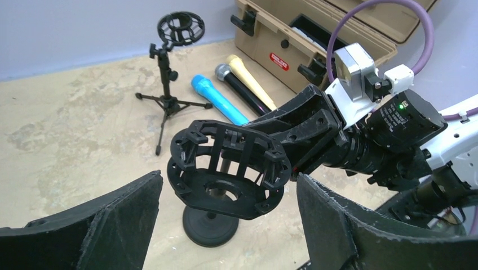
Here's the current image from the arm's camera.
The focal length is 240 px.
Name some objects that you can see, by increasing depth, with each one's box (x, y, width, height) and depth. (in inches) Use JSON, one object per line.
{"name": "black microphone shock mount", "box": [167, 120, 125, 128], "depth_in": 8.7}
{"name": "black round base stand", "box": [183, 160, 56, 88], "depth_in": 17.8}
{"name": "black tripod stand", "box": [135, 12, 78, 144], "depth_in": 19.0}
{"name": "blue microphone", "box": [191, 75, 58, 50], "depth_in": 25.5}
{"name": "black microphone", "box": [215, 64, 56, 52], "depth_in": 27.3}
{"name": "tan hard case", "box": [231, 0, 188, 93], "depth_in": 27.4}
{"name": "yellow microphone", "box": [227, 55, 50, 55], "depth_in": 28.2}

